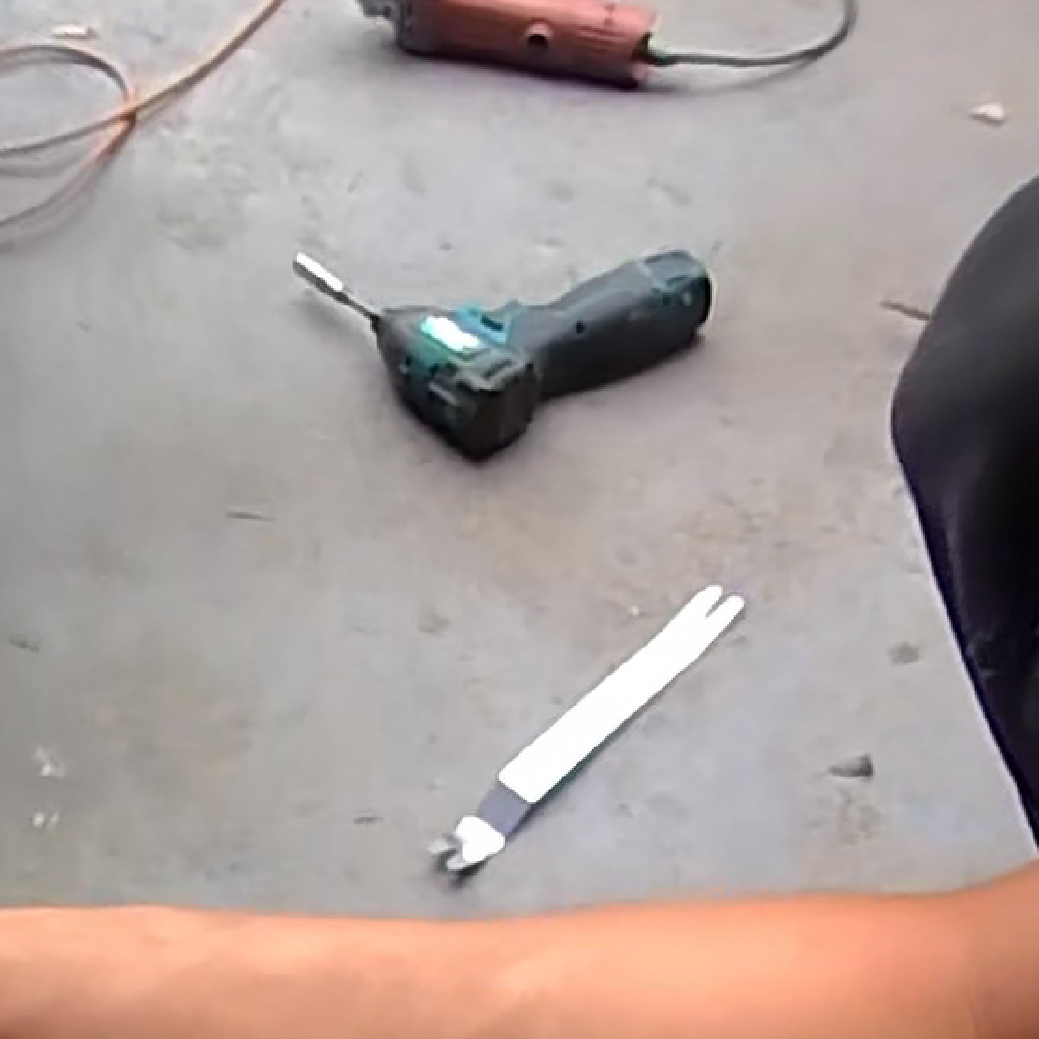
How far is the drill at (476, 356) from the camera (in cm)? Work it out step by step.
Edges: (303, 281), (711, 278)
Physical span across the view ~ 27.3 cm
Span in pixels = sqrt((711 - 303)**2 + (281 - 278)**2) = 408 px
Focal length ~ 1370 px
Distance from the camera = focal length * physical span / span in pixels = 1370 * 27.3 / 408 = 91.7 cm
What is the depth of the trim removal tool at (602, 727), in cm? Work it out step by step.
Edges: (439, 871), (727, 592)
Physical span across the view ~ 21.1 cm
Span in pixels = sqrt((727 - 439)**2 + (871 - 592)**2) = 401 px
Distance from the camera = focal length * physical span / span in pixels = 1370 * 21.1 / 401 = 72.1 cm
